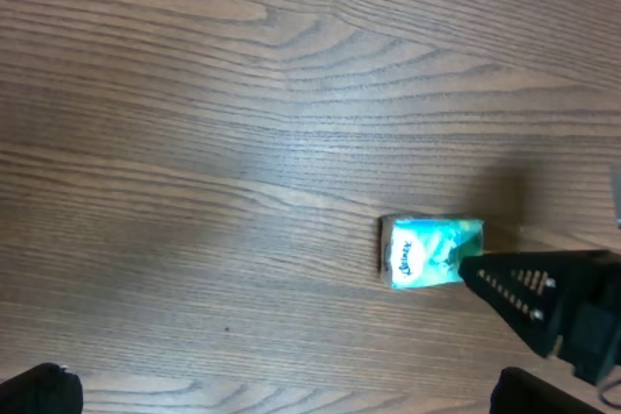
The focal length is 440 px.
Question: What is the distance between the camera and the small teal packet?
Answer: about 32.8 centimeters

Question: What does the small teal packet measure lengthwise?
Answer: about 7.9 centimeters

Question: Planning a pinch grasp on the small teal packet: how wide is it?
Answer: about 5.0 centimeters

